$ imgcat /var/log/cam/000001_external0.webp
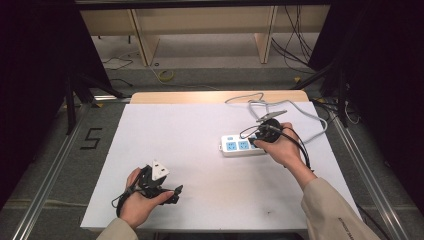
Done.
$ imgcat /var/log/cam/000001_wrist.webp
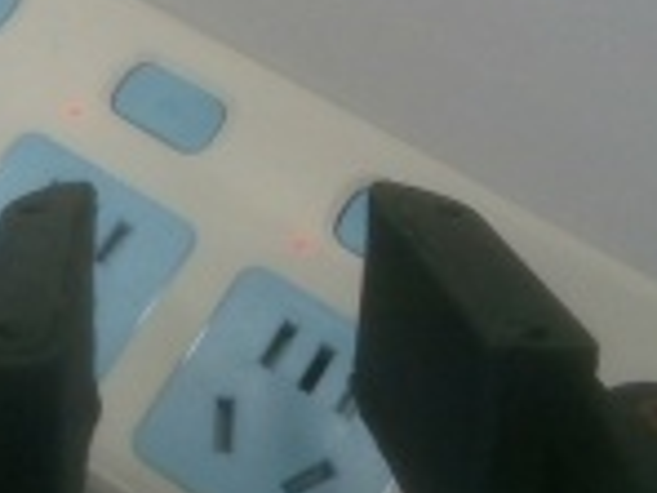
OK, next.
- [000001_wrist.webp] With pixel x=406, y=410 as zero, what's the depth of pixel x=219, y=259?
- 2.2 inches
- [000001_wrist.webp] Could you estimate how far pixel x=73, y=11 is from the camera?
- 6.3 inches
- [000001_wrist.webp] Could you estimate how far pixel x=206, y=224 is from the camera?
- 5.9 inches
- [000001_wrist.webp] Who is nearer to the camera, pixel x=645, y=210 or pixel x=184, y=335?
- Pixel x=184, y=335
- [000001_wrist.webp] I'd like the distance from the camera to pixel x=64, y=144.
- 5.9 inches
